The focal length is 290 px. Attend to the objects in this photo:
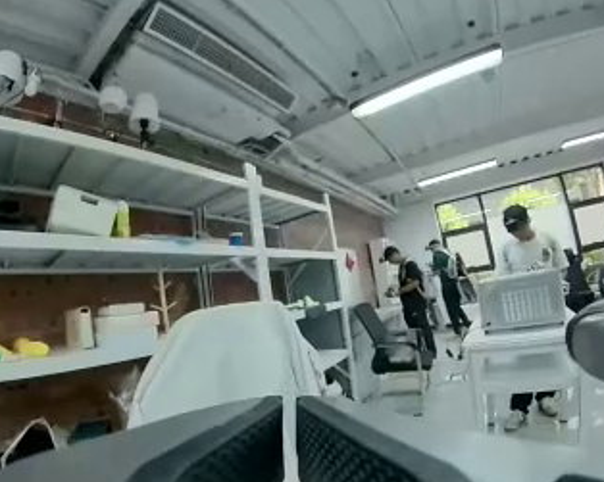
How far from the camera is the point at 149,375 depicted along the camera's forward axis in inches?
16.49

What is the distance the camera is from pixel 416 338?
2267 millimetres

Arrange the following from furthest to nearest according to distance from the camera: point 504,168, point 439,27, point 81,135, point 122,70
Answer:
point 504,168 → point 439,27 → point 122,70 → point 81,135

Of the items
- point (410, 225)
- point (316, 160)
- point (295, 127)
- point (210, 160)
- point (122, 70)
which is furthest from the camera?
point (410, 225)

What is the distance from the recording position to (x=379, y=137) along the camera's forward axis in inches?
131.19

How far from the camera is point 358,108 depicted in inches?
83.47

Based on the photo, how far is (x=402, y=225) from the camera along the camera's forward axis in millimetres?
5692

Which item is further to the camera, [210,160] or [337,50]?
[210,160]

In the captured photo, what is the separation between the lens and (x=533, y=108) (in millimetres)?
2832

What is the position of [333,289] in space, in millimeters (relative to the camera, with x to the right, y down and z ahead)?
(281, 423, 2524)

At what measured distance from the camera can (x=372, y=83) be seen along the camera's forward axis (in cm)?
235.3

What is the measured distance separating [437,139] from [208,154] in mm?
2884

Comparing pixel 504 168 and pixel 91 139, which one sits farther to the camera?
pixel 504 168

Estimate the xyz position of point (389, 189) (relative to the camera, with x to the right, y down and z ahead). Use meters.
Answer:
(1.568, -0.940, 5.092)

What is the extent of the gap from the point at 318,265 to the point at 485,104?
2583 mm

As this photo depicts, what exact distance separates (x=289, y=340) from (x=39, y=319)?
1.364m

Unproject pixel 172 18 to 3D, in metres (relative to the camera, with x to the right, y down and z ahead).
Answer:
(-0.667, -1.190, 1.252)

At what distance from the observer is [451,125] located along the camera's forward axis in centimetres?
323.3

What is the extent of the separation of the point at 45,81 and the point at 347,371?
9.776ft

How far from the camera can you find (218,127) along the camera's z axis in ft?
7.206

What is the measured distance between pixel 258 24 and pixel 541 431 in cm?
334.1

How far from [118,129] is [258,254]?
4.316ft

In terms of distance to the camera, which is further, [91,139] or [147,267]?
[147,267]
